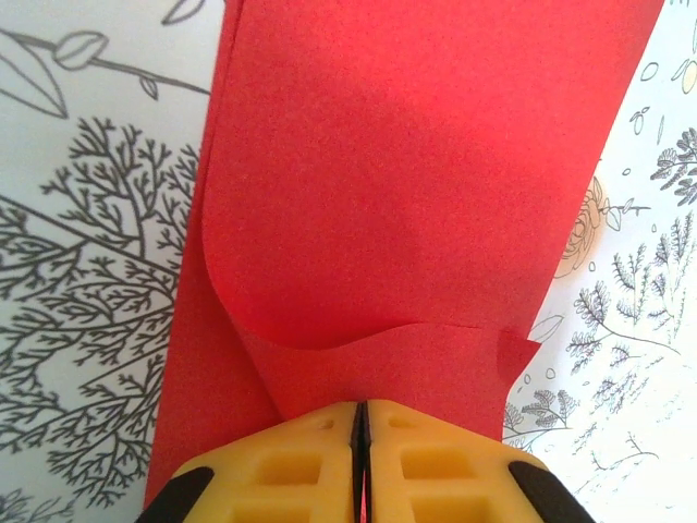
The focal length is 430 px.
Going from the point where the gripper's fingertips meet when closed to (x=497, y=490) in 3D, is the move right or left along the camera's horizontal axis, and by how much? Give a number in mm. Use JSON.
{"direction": "right", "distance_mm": 18}

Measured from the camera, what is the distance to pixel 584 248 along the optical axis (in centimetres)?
12.6

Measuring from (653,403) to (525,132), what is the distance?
0.18 metres

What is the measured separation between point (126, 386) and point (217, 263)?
0.02 metres

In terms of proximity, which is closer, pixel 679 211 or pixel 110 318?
pixel 110 318

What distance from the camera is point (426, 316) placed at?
0.10 metres

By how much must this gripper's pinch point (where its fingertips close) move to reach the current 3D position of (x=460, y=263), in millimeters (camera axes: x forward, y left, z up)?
(4, -23, 34)

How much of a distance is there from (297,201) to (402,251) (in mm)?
26

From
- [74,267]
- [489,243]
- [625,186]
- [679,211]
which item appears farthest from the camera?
[679,211]

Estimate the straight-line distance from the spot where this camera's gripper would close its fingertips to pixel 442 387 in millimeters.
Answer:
26

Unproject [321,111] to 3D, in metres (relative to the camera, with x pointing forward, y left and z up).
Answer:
(0.068, 0.005, 0.024)

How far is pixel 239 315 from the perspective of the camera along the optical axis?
7.1 cm

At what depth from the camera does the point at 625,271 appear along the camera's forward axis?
146mm

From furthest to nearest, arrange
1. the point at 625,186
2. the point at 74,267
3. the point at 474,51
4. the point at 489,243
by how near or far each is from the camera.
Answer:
the point at 625,186 → the point at 489,243 → the point at 474,51 → the point at 74,267

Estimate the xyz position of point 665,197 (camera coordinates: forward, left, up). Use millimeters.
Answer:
(146, -109, 22)

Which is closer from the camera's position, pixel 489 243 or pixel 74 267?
pixel 74 267

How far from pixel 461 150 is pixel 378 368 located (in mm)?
49

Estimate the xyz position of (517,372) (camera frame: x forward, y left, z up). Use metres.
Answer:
(0.125, -0.049, -0.033)

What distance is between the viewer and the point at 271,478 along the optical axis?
7.0 centimetres

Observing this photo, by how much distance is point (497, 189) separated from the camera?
0.317 feet

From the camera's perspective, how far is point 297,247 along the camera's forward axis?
73mm

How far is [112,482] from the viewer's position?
0.221ft

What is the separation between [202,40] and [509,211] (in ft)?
0.25

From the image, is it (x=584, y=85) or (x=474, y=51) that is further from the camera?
(x=584, y=85)

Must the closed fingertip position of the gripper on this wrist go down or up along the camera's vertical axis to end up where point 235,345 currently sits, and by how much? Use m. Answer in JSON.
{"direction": "up", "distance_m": 0.020}

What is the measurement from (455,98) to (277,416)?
7.1 centimetres

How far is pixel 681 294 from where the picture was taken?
0.18 meters
